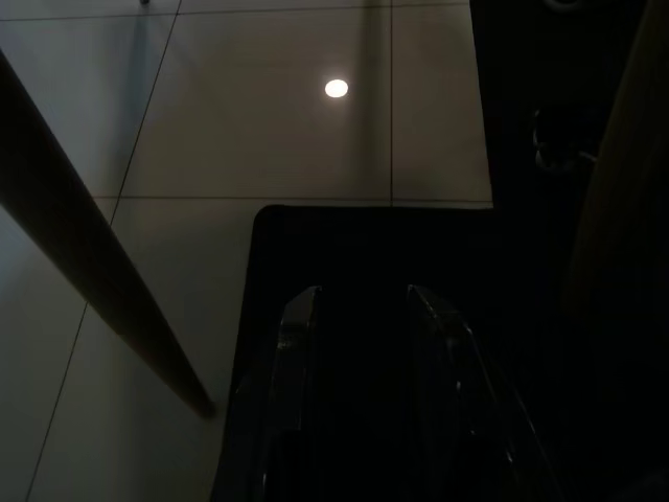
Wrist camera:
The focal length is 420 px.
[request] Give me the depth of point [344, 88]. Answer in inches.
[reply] 39.4
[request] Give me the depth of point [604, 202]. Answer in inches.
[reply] 20.0
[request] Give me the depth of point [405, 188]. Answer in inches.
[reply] 34.5
